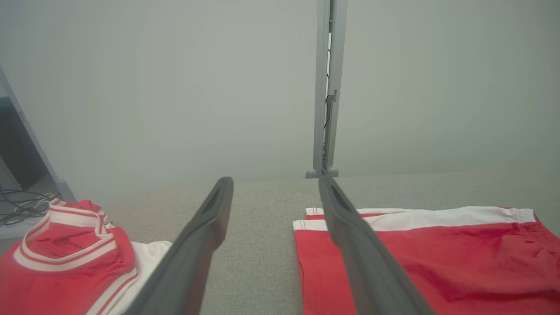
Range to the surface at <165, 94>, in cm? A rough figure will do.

62 centimetres

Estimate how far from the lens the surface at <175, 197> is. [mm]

425 millimetres

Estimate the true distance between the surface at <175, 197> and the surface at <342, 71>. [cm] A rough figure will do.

54 centimetres

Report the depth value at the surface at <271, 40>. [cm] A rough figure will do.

56 centimetres

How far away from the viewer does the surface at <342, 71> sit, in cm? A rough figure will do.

60 centimetres

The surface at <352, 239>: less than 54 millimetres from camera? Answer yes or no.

No

